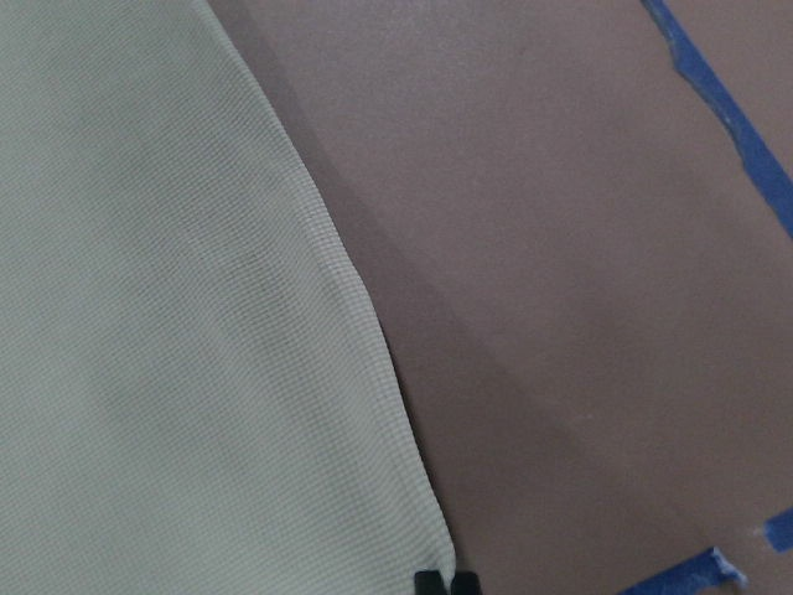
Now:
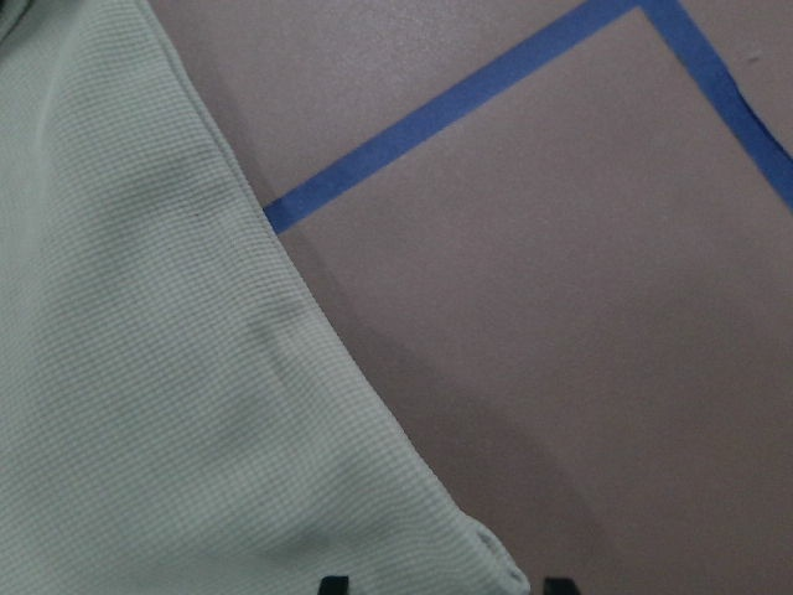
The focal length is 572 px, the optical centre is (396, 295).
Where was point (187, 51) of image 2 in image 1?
out of view
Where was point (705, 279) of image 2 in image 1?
out of view
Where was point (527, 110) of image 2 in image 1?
out of view
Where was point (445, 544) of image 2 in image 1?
out of view
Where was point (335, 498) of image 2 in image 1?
out of view
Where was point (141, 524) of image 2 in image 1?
out of view
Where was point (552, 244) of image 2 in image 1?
out of view
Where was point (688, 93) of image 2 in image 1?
out of view
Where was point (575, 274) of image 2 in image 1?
out of view
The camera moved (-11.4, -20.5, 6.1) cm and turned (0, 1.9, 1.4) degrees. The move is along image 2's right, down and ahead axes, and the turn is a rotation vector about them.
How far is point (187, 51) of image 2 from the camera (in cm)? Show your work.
Match in image 1: out of view, so can't triangulate
Estimated depth ≈ 19.7 cm
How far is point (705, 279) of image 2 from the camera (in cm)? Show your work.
Match in image 1: out of view, so can't triangulate
Estimated depth ≈ 16.6 cm
